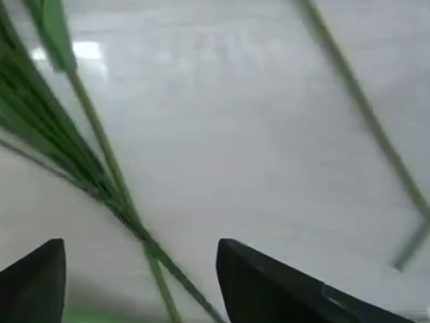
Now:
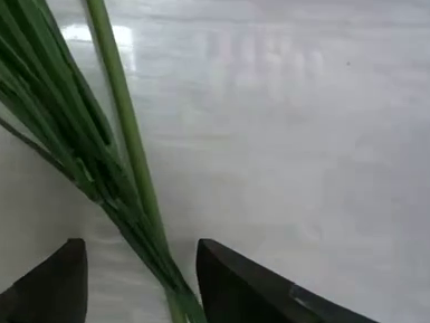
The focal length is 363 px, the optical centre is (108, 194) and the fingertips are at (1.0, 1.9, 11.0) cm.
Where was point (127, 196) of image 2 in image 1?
[115, 196]
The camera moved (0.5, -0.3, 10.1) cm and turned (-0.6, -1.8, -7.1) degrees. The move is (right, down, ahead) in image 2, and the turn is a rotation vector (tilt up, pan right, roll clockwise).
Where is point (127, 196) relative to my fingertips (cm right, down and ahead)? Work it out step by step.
In image 1: (115, 196)
Lens distortion: small
Without the rotation = (115, 196) rotated by (0.6, 1.8, 7.1) degrees = (126, 194)
Shift in y = 194 - 196 = -2 px, too small to triangulate
Estimated depth ~ 10.3 cm
Right of the camera = (x - centre x) * depth / focal length = (127 - 108) * 10.3 / 363 = 0.5 cm
Down from the camera = (y - centre y) * depth / focal length = (196 - 194) * 10.3 / 363 = 0.1 cm
Offset = (right, down, depth) - fingertips = (0.5, 0.1, 10.3) - (1.0, 1.9, 11.0) = (-0.5, -1.8, -0.7) cm
Between the fingers? no
